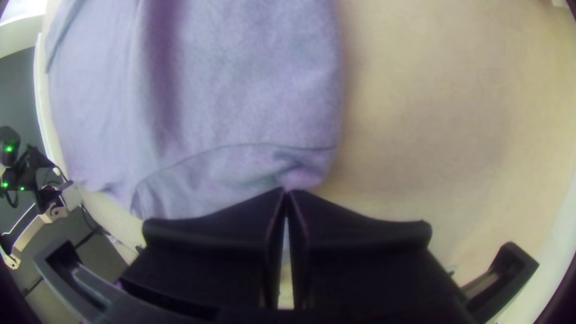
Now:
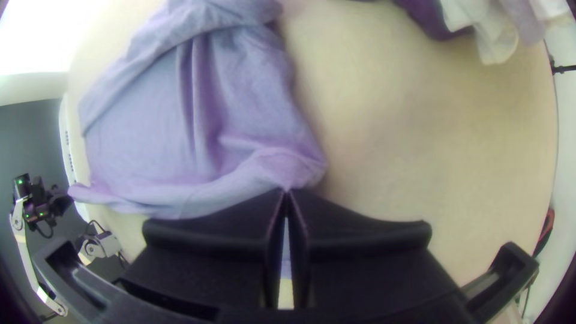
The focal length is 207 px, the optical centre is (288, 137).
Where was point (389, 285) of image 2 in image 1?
on the gripper
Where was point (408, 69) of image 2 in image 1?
out of view
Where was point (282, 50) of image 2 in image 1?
out of view
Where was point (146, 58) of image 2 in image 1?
out of view
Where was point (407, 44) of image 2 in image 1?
out of view
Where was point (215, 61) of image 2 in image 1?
out of view
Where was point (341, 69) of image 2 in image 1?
out of view
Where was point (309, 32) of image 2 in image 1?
out of view
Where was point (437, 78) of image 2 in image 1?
out of view
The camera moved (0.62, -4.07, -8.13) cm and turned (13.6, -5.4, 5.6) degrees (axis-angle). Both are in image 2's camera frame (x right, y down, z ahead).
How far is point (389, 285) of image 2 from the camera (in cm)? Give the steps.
Match in image 1: it moves with the camera, so can't triangulate
Estimated depth ≈ 3.0 cm
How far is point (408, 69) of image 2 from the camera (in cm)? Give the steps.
Match in image 1: out of view, so can't triangulate
Estimated depth ≈ 13.7 cm
